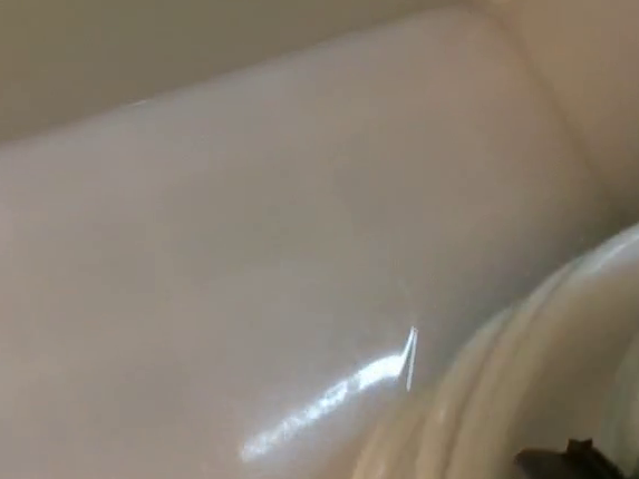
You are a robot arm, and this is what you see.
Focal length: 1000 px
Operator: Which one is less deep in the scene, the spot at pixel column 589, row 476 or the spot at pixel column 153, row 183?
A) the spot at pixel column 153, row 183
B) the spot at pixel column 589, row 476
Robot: B) the spot at pixel column 589, row 476
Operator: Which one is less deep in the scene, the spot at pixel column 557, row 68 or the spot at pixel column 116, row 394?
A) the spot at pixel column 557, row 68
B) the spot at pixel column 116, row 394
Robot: B) the spot at pixel column 116, row 394
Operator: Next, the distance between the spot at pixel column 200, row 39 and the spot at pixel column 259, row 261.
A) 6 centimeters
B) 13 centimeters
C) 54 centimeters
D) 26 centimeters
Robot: A) 6 centimeters
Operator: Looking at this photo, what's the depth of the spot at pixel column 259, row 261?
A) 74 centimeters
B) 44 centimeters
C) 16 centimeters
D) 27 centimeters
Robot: D) 27 centimeters
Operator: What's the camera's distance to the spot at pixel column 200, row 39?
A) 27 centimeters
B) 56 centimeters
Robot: A) 27 centimeters
